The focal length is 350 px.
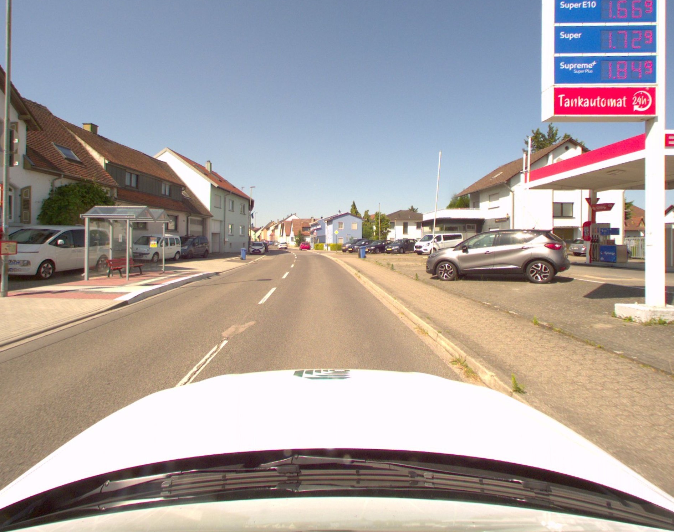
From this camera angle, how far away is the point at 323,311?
7.47m

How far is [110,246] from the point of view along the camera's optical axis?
1324 centimetres

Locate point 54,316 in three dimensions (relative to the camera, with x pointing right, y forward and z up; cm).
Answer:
(-577, 682, -102)

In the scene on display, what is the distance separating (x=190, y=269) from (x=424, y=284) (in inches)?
500

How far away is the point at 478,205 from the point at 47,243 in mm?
39691

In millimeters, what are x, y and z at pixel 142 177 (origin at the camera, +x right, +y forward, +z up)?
(-14048, 23614, 6303)

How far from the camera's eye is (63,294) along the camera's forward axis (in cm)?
905

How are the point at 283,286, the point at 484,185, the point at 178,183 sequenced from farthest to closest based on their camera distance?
the point at 484,185 → the point at 178,183 → the point at 283,286

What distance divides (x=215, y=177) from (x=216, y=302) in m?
34.4

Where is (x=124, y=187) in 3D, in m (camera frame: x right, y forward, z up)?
(-14.16, 21.77, 5.10)

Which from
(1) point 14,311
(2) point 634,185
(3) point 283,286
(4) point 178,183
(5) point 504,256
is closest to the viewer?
(1) point 14,311

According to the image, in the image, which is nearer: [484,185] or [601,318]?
[601,318]

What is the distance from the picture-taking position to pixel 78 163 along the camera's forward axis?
18048mm

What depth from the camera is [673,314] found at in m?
5.62

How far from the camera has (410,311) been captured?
22.8ft

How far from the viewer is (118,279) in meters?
12.5

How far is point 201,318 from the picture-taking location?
275 inches

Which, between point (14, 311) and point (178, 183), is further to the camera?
point (178, 183)

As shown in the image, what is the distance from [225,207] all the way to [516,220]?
2943cm

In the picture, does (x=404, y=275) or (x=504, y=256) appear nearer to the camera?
(x=504, y=256)

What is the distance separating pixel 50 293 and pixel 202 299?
438 centimetres

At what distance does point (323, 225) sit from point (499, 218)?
141 ft

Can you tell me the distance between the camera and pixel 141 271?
16189 millimetres
